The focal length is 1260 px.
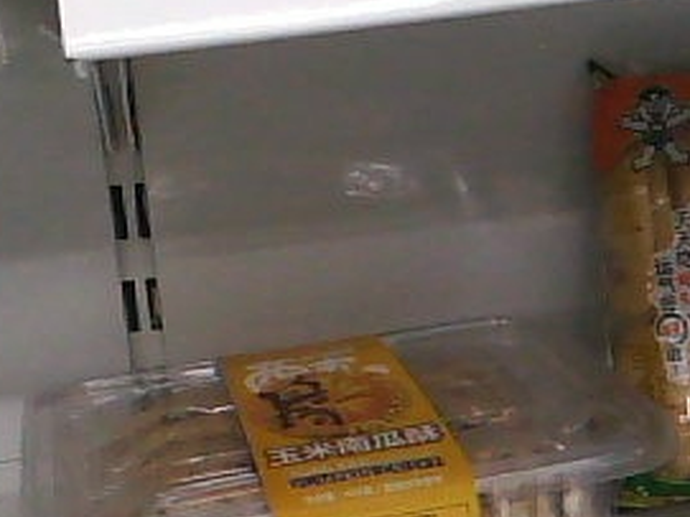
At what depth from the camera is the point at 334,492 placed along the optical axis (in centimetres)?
44.5

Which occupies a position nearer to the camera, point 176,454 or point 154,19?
point 154,19

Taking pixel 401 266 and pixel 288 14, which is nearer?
pixel 288 14

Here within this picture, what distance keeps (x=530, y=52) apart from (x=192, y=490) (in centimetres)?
28.0

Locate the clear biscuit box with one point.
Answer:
(339,492)

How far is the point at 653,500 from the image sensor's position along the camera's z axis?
588mm

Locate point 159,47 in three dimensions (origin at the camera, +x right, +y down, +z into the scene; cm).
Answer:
(-3.3, -3.7, 22.1)

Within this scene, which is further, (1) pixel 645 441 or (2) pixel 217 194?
(2) pixel 217 194

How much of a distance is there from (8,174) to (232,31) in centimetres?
40.0

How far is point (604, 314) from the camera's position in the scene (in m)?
0.623

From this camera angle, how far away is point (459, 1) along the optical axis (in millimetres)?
222

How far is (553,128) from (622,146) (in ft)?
0.137

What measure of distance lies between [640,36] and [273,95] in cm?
17.4

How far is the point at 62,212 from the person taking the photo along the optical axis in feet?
1.976

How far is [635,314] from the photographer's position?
0.601 meters

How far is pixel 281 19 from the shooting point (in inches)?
8.63

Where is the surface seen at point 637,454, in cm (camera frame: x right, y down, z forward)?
(11.0, 7.4, 47.7)

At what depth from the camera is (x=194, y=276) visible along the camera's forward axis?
0.620 metres
